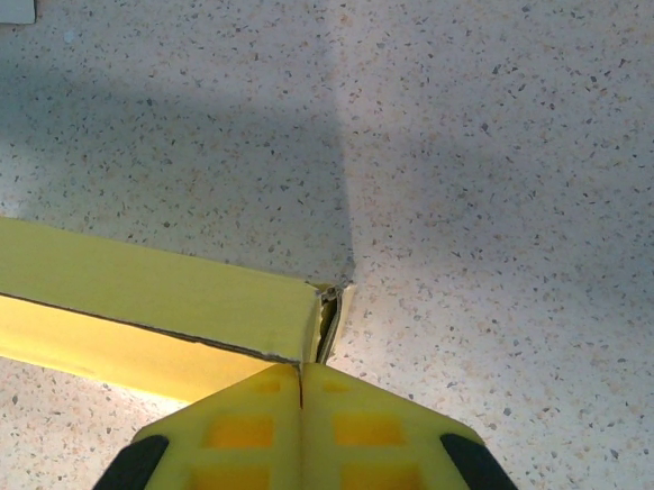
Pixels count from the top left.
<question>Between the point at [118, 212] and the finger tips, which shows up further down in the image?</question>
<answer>The finger tips are further down in the image.</answer>
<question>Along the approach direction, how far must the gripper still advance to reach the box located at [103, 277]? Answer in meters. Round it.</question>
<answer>The box located at [103, 277]: 0.02 meters.</answer>
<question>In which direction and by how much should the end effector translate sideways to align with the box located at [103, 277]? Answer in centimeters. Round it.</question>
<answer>5 centimeters left to line up with the box located at [103, 277].</answer>
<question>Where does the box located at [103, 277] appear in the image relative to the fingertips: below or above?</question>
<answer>The box located at [103, 277] appears above the fingertips in the image.</answer>
